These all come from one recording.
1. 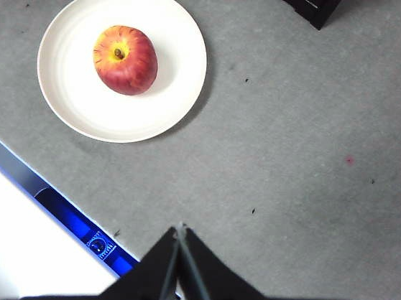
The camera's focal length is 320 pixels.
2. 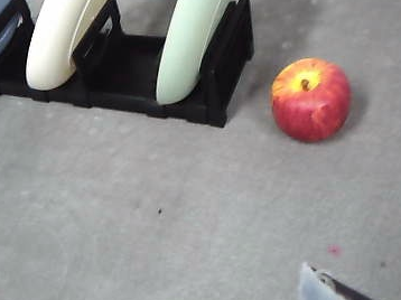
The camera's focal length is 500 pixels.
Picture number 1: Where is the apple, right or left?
Left.
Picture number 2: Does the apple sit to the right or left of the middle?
Right.
